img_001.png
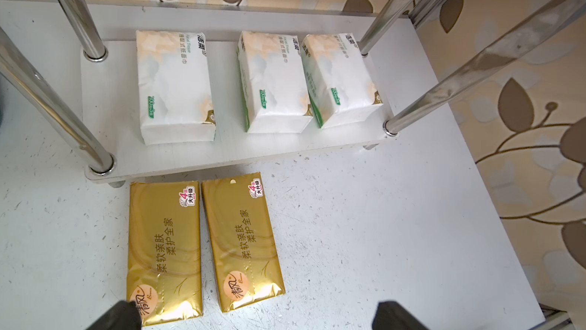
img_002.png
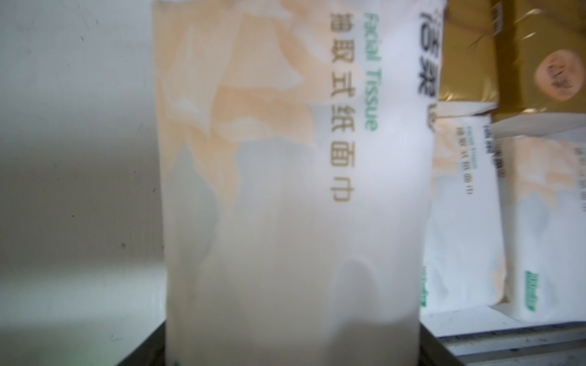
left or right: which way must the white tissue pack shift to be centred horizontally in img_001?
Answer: right
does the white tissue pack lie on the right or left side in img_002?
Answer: right
